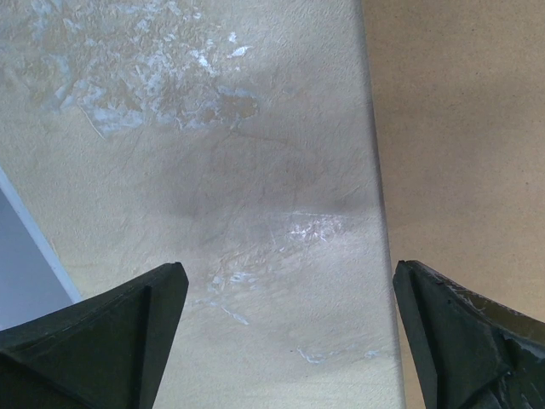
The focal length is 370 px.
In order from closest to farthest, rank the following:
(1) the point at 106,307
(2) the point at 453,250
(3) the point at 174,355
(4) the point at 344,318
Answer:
(1) the point at 106,307 → (2) the point at 453,250 → (4) the point at 344,318 → (3) the point at 174,355

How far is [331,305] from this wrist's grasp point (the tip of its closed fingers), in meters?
0.056

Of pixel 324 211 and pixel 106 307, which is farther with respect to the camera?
pixel 324 211

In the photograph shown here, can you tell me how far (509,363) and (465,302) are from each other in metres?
0.027

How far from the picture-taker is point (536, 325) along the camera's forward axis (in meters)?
0.076

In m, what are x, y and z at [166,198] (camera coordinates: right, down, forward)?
(-0.049, -0.003, 0.176)

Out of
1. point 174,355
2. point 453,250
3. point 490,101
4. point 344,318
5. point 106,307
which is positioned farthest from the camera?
point 174,355

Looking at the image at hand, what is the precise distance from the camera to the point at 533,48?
135 millimetres

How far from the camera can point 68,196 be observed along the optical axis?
0.592ft

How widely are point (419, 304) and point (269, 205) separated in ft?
0.261

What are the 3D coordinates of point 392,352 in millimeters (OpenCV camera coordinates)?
(69, 84, 200)

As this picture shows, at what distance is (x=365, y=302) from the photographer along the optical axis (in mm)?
189

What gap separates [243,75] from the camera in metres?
0.151

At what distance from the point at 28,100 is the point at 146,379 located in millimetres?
125

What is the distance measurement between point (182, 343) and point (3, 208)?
11.1 cm

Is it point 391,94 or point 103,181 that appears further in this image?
point 103,181

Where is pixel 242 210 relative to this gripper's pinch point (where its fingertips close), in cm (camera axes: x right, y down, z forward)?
(-2.2, -2.3, 2.7)

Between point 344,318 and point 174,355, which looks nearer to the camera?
point 344,318

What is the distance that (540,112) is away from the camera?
14.3cm

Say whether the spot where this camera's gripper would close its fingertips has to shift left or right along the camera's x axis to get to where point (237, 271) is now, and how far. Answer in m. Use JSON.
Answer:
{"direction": "left", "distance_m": 0.026}

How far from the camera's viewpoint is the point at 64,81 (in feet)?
0.523

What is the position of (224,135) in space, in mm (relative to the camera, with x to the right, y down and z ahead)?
(-20, -30, 161)

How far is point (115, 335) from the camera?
0.100 metres

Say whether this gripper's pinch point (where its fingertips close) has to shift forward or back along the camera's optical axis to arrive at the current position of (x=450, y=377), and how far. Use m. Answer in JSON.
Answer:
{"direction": "back", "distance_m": 0.051}

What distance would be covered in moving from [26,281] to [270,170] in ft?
0.467

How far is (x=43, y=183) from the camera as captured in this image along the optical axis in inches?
7.04

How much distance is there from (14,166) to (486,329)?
0.197 m
